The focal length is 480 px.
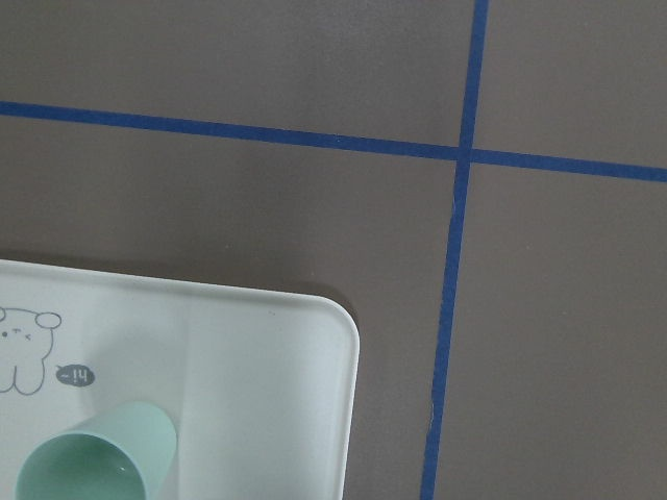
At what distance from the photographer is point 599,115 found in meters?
0.35

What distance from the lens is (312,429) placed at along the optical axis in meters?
0.35

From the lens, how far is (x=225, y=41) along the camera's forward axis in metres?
0.35

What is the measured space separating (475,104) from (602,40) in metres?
0.10

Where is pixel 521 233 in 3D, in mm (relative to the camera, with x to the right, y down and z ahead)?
(138, -11, 352)

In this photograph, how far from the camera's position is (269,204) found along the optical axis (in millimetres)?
352

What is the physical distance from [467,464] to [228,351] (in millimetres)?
195

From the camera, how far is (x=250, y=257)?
1.159 feet

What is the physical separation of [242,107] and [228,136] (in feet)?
0.08

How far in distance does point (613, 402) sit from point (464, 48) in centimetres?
28.3

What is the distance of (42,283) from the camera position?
35.0 centimetres

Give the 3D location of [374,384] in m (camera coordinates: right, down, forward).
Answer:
(0.030, 0.101, 0.354)

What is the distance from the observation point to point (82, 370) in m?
0.35

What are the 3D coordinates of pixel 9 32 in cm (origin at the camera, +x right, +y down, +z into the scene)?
(-23.8, -15.8, 35.1)

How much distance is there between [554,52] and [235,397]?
0.34 meters

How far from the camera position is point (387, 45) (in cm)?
35.0

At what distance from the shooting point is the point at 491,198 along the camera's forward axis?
1.153 feet

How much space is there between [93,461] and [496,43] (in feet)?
1.35
